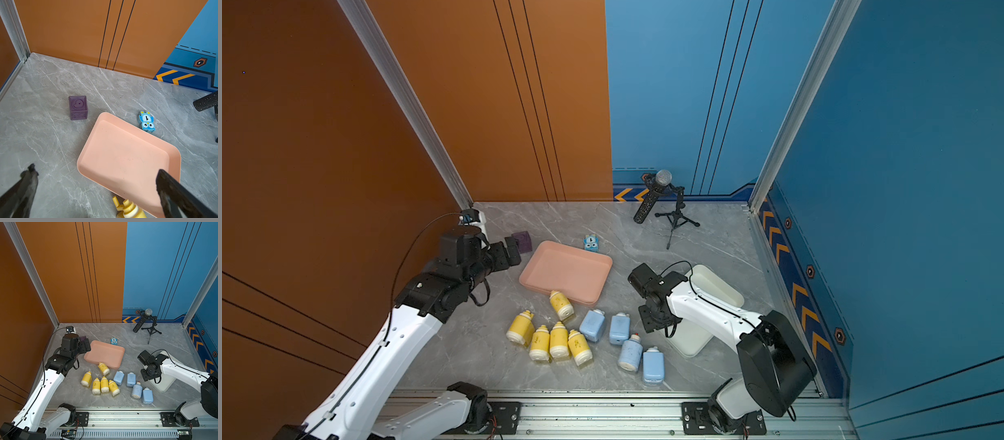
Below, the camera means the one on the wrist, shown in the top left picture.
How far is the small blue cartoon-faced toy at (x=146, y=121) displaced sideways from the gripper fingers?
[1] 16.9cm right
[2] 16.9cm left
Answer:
[1]
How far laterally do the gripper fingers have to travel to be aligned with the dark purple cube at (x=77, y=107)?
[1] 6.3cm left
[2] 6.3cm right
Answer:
[1]
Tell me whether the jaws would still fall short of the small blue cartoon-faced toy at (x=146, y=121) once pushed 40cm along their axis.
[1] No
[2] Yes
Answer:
[1]
